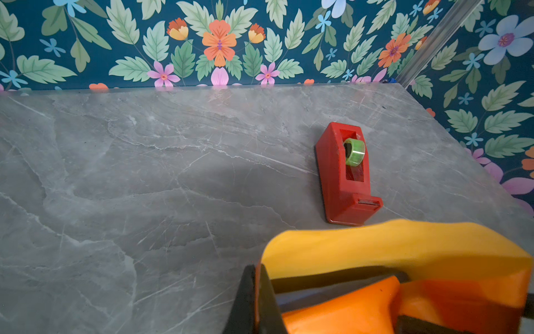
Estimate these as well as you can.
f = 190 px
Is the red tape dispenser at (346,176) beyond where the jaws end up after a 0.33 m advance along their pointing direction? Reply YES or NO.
NO
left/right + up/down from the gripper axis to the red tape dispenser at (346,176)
Right by 0.137 m / down by 0.054 m
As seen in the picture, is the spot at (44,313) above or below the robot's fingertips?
Below
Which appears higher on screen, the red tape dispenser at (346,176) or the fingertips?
The red tape dispenser at (346,176)
